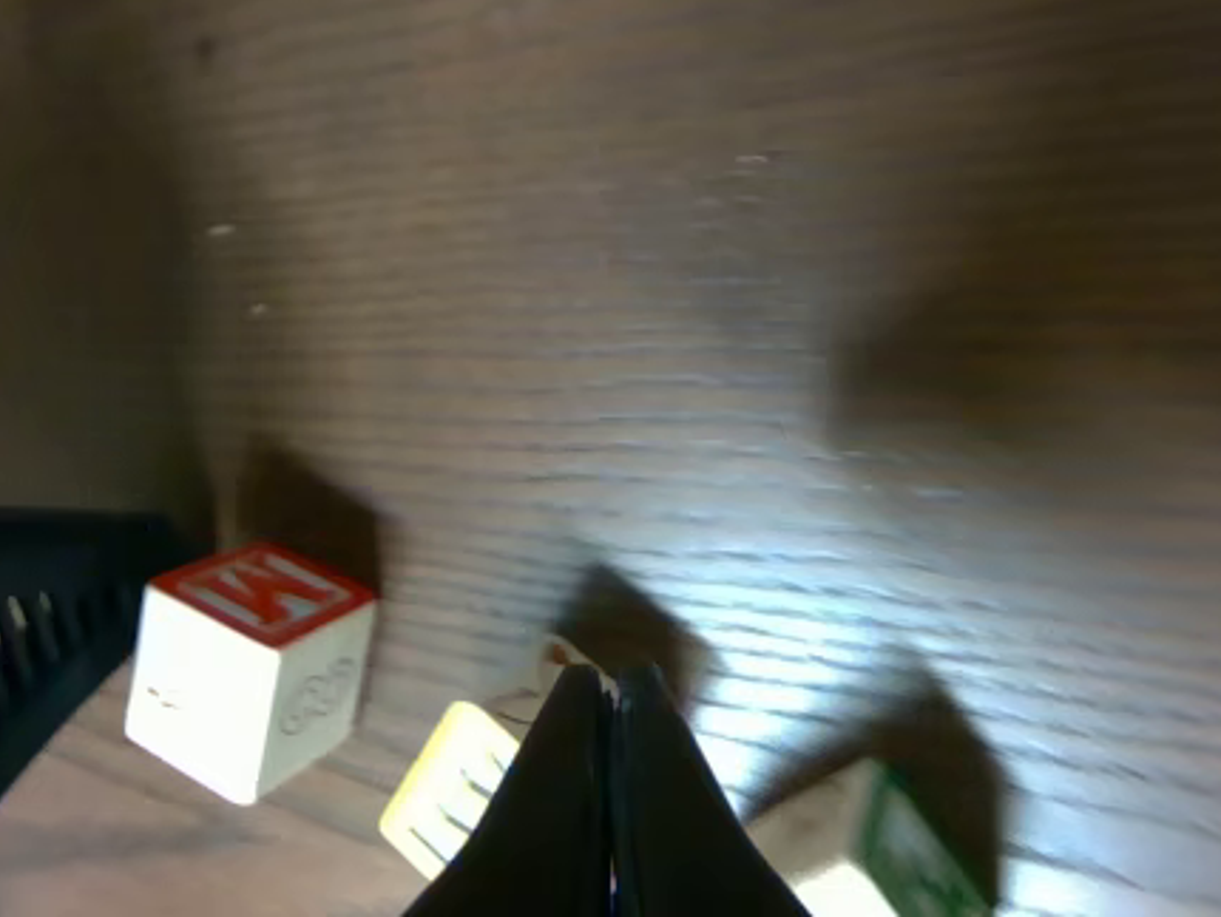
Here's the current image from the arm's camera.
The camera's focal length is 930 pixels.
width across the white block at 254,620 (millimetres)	39
